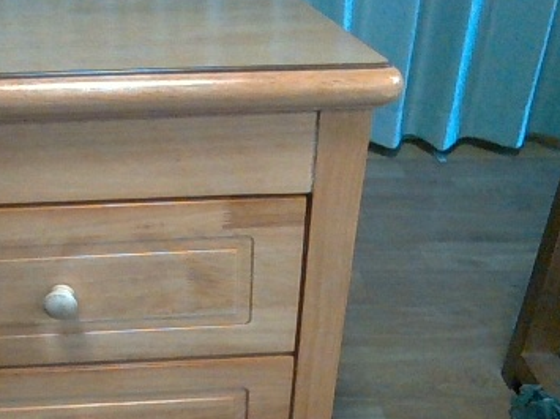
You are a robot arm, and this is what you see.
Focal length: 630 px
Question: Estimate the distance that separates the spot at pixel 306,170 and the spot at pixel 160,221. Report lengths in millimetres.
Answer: 110 millimetres or so.

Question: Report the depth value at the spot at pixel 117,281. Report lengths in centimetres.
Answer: The camera is 46.8 centimetres from the spot at pixel 117,281.

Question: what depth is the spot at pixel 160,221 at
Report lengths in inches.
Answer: Depth: 17.7 inches.

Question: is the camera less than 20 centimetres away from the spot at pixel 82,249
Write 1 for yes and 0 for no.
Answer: 0

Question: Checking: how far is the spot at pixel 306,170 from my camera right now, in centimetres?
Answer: Roughly 45.1 centimetres.

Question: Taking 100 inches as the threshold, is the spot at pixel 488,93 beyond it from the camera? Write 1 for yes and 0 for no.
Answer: 0

